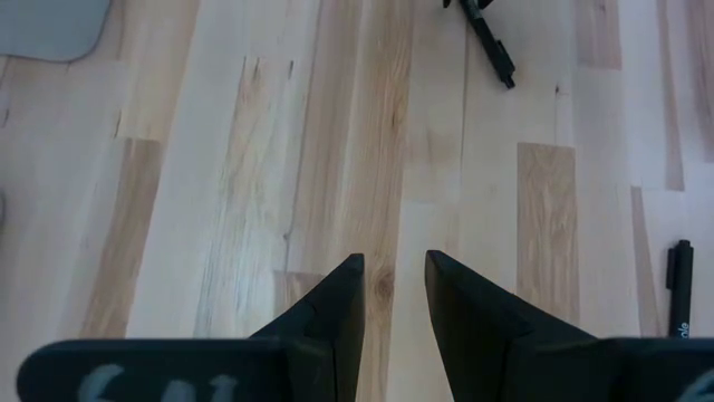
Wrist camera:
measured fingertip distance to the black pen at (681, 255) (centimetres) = 27.0
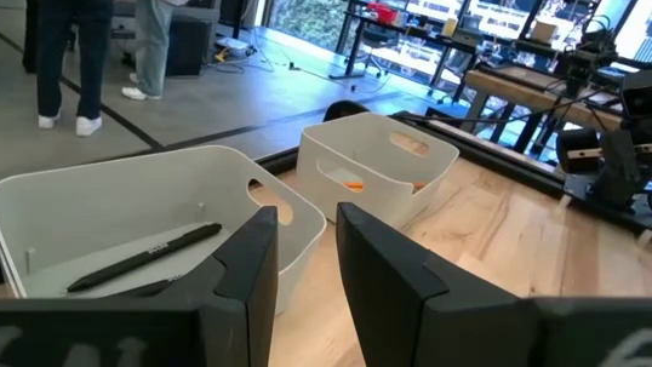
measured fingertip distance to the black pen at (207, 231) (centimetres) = 26.3
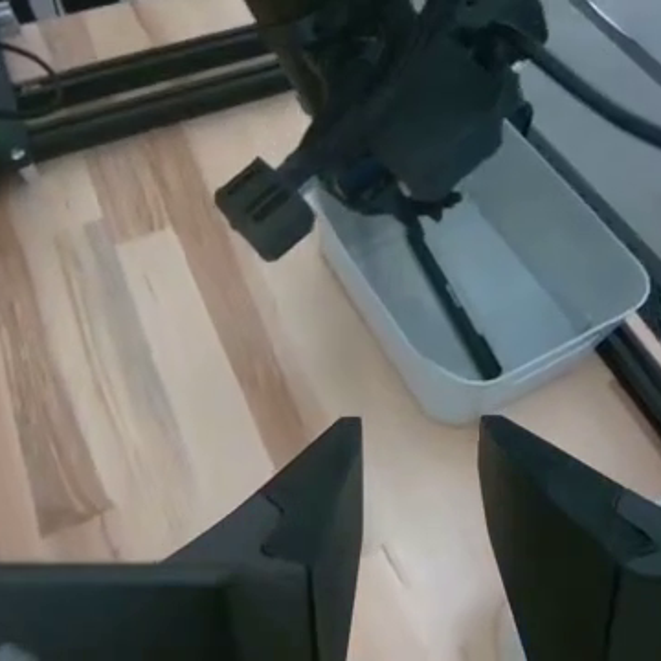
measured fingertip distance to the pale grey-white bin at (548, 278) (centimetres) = 32.9
